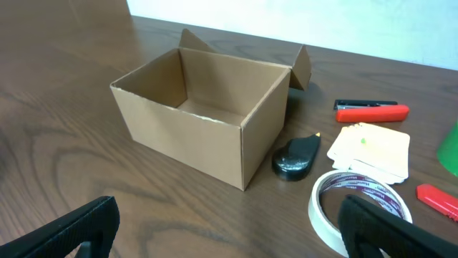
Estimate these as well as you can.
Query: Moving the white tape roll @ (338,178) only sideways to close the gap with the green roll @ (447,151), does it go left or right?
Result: right
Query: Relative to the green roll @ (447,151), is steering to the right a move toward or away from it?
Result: toward
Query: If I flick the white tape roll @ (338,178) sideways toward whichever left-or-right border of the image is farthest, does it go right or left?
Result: left
